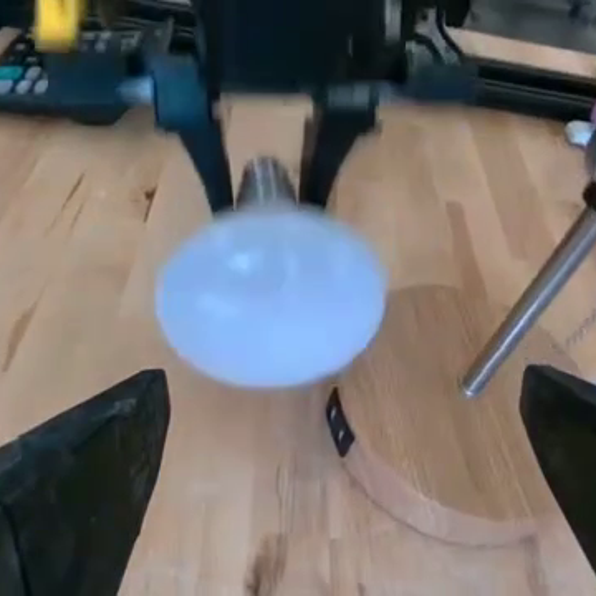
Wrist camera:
Suppose this photo were printed on window glass so it reads correctly from indoors. Seen from indoors, is the round wooden disc to the right or left of the lightbulb? -> right
Scanning the photo from the right edge inward, does the round wooden disc show up later than the lightbulb? -> no
